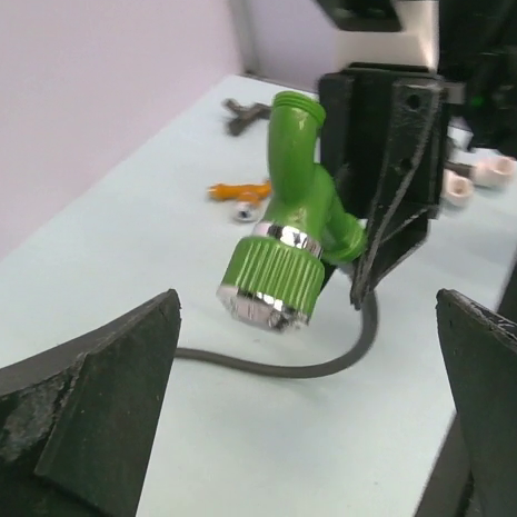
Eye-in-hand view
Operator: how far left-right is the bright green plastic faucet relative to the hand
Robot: Left 1.4 cm.
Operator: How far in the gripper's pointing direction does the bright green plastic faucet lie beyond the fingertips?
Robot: 0.7 cm.
